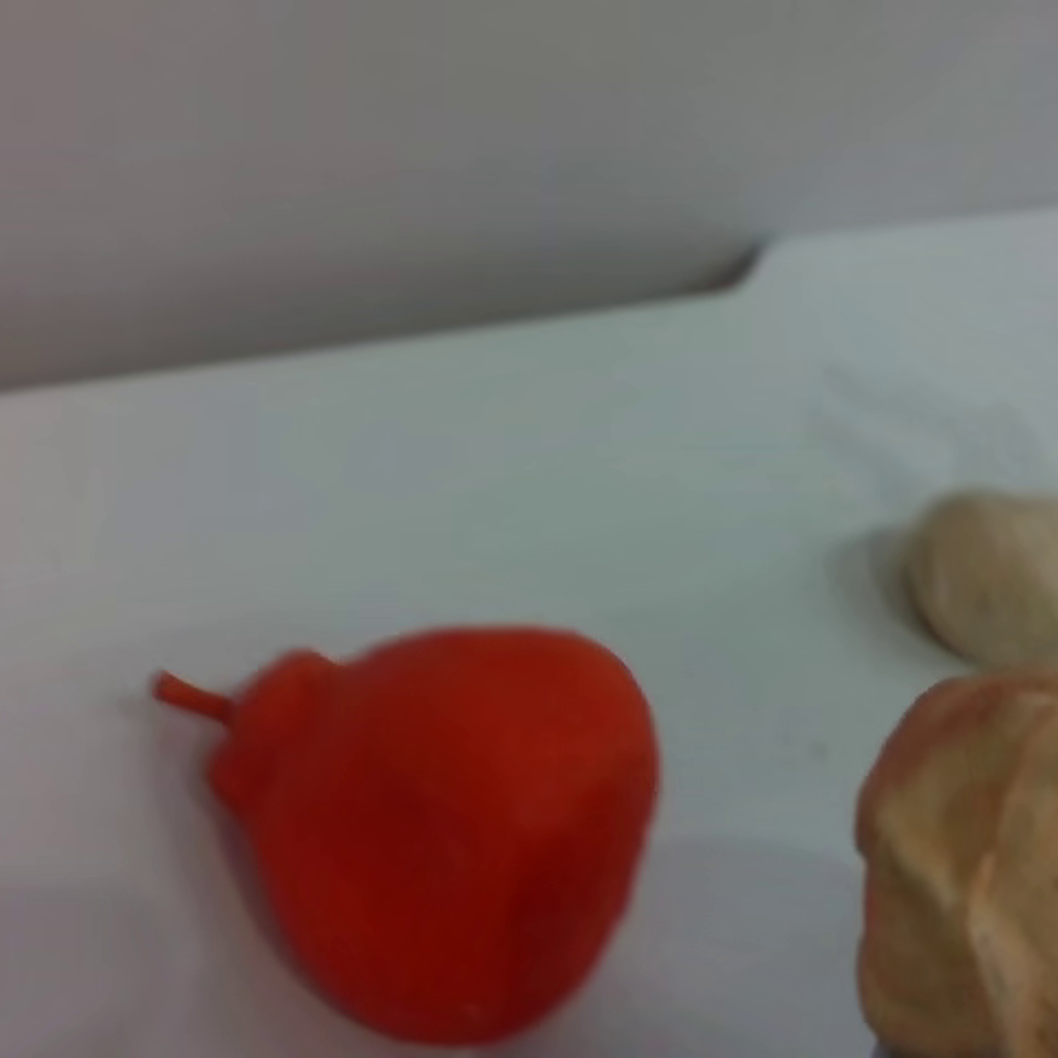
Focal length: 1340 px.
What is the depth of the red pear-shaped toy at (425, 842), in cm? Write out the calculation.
True span ≈ 7.6 cm
Edge pixels: (256, 869), (652, 807)
Apparent span = √((652 − 256)² + (869 − 807)²) = 401 px
Distance from the camera = focal length × true span / apparent span = 1340 × 7.6 / 401 = 25.4 cm
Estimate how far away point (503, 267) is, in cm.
42.7
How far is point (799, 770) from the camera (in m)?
0.34
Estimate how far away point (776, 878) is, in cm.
31.7
